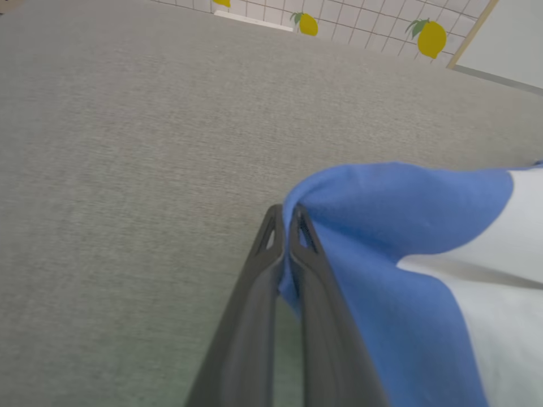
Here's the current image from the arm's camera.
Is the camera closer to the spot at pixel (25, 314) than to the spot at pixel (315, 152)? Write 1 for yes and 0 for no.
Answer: 1
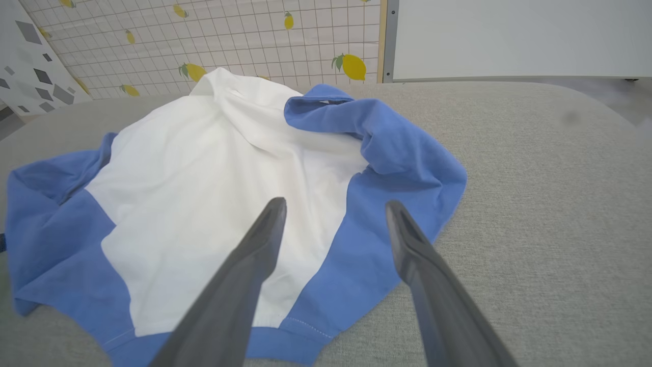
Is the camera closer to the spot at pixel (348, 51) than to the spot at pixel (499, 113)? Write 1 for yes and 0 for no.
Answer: 0
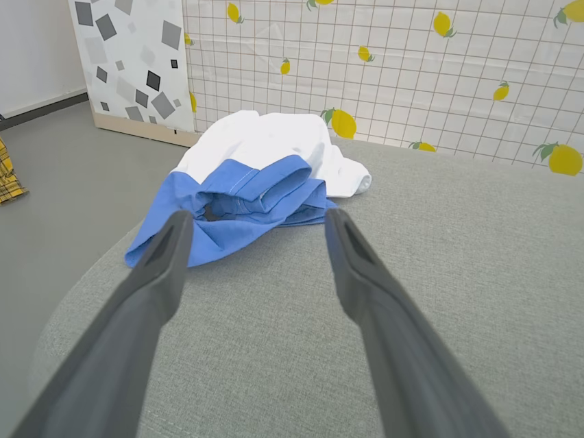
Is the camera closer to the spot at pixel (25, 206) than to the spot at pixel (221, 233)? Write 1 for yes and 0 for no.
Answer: 0
